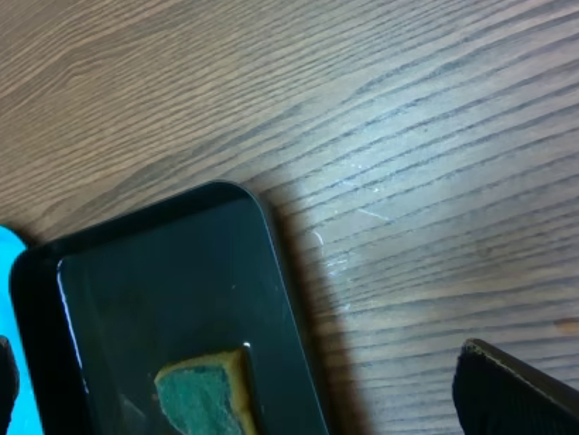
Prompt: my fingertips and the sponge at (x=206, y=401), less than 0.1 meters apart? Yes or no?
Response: no

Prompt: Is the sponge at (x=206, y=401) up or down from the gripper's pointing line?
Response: down

